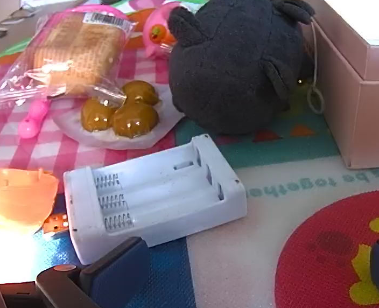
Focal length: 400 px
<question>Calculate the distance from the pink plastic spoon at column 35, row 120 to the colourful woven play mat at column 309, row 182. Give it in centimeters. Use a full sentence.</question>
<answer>The pink plastic spoon at column 35, row 120 and the colourful woven play mat at column 309, row 182 are 17.9 centimeters apart.</answer>
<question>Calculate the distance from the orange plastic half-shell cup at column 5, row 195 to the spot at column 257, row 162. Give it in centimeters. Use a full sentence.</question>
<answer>The orange plastic half-shell cup at column 5, row 195 and the spot at column 257, row 162 are 12.8 centimeters apart.</answer>
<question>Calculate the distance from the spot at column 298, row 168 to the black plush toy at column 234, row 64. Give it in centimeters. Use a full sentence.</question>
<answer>The spot at column 298, row 168 and the black plush toy at column 234, row 64 are 6.4 centimeters apart.</answer>
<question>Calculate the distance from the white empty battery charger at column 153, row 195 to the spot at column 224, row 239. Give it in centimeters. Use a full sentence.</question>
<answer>The white empty battery charger at column 153, row 195 and the spot at column 224, row 239 are 3.7 centimeters apart.</answer>
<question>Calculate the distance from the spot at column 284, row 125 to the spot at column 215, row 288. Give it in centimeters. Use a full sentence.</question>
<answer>The spot at column 284, row 125 and the spot at column 215, row 288 are 12.2 centimeters apart.</answer>
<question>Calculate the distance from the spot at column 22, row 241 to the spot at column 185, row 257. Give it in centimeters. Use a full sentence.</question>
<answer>The spot at column 22, row 241 and the spot at column 185, row 257 are 7.9 centimeters apart.</answer>
